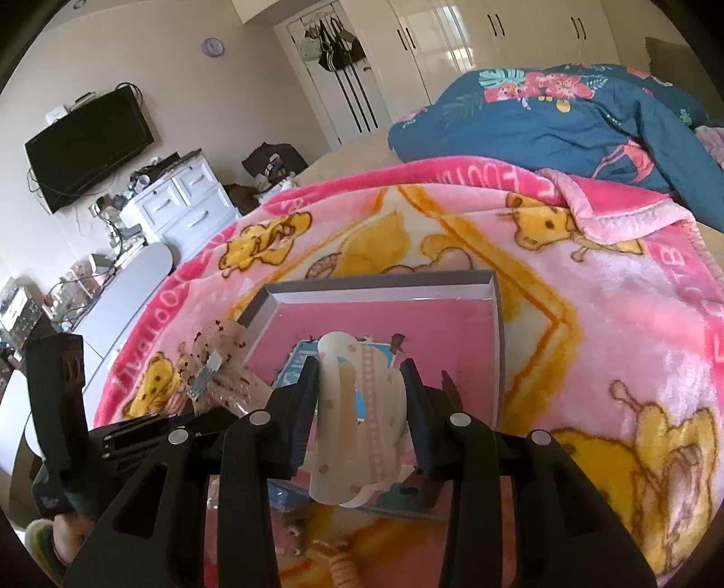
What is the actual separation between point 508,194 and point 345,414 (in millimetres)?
418

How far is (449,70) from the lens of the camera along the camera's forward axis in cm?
169.5

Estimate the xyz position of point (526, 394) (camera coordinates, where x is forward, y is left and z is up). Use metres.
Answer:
(0.192, -0.139, -0.081)

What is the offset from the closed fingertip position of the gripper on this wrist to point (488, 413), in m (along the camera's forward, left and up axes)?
(0.064, -0.102, -0.057)

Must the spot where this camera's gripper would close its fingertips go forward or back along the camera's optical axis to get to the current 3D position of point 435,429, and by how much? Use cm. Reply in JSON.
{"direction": "back", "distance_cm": 5.5}

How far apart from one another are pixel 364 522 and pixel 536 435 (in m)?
0.167

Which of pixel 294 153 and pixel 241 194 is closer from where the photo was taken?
pixel 241 194

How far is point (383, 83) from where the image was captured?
1.964 metres

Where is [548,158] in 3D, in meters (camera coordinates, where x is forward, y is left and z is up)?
(0.338, -0.310, 0.228)

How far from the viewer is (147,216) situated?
1.037 m

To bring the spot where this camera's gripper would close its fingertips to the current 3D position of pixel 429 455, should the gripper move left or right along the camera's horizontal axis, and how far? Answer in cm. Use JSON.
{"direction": "right", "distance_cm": 1.9}

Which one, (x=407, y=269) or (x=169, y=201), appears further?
(x=169, y=201)

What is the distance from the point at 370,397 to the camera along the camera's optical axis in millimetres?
108

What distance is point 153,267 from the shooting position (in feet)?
3.412

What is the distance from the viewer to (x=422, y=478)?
0.495 ft

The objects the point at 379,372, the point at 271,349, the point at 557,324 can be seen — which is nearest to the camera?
the point at 379,372

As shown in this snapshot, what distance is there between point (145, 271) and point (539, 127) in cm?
146.4

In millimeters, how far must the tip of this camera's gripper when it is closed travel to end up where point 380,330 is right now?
171

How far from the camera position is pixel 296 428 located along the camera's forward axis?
78 millimetres

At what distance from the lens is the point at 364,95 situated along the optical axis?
2.566 meters

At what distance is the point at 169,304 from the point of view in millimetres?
495

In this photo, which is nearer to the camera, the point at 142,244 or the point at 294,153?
the point at 142,244

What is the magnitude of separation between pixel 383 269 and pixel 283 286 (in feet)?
0.466

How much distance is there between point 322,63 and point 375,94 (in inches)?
29.10

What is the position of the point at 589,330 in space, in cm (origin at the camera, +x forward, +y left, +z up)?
(19.6, -21.8, -3.2)

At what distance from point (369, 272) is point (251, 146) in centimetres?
230.7

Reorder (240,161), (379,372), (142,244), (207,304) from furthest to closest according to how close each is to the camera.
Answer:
(240,161) → (142,244) → (207,304) → (379,372)
